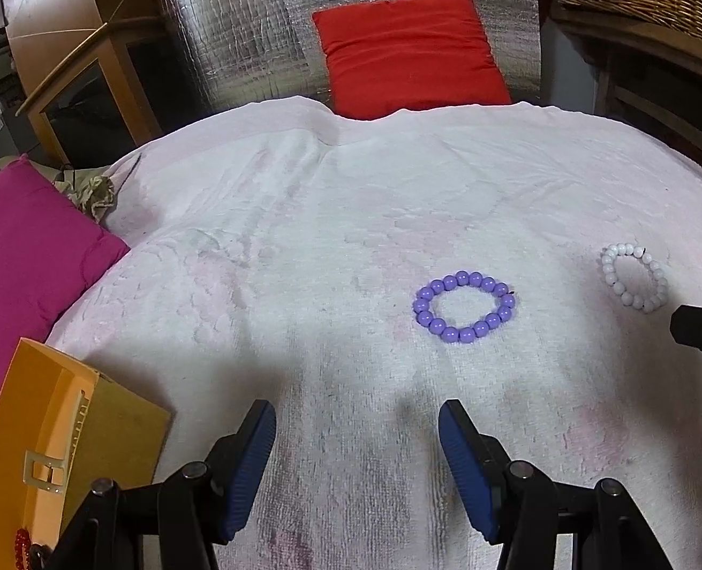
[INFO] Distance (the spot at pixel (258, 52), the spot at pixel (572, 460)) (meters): 1.027
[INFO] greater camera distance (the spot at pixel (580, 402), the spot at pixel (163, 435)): spot at pixel (163, 435)
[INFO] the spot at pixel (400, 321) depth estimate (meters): 0.198
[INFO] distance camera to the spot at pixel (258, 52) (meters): 0.727
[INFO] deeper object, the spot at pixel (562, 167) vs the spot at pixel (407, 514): spot at pixel (562, 167)
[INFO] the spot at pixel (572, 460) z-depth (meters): 0.115
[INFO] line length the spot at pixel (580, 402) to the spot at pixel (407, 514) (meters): 0.107
